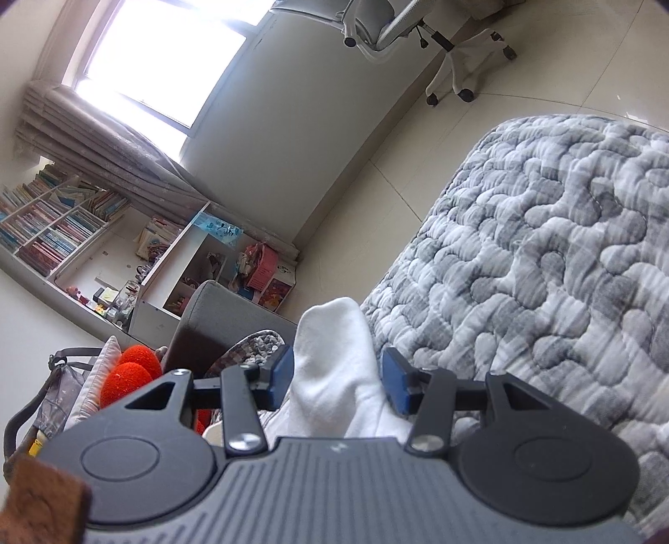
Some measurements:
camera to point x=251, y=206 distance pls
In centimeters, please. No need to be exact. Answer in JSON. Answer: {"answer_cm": 198}
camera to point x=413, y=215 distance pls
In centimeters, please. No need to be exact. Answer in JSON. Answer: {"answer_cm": 111}
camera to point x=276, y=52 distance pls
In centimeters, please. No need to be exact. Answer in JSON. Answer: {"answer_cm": 149}
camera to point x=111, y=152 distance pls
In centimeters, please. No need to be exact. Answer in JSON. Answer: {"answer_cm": 150}
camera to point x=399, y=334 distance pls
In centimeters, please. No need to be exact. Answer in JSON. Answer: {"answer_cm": 18}
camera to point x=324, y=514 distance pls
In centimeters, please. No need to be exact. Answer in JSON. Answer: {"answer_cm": 4}
